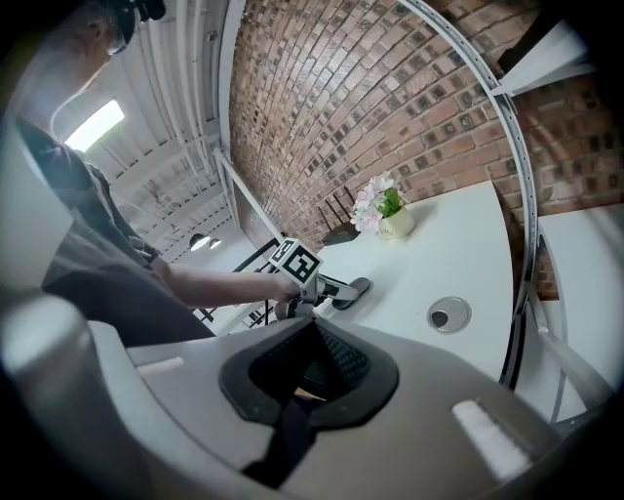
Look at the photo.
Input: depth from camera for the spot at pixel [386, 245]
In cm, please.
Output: roughly 45.2 cm
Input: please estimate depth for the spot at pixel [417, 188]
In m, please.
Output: roughly 0.538 m
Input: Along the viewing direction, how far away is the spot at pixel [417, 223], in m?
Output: roughly 0.432 m
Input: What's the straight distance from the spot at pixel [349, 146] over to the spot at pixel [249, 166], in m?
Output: roughly 1.502 m
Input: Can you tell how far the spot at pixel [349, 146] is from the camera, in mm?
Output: roughly 643 mm
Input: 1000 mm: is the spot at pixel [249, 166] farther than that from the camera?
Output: yes
